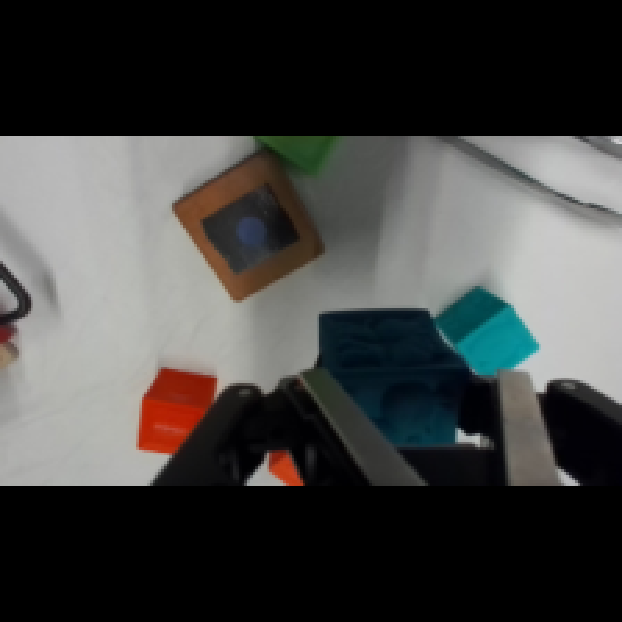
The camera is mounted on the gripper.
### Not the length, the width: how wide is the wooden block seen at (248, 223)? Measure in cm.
8.8 cm

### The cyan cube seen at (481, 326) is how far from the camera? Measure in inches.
11.2 in

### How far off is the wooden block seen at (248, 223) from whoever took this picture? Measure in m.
0.261 m

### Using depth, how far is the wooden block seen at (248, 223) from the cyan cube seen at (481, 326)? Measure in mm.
211 mm

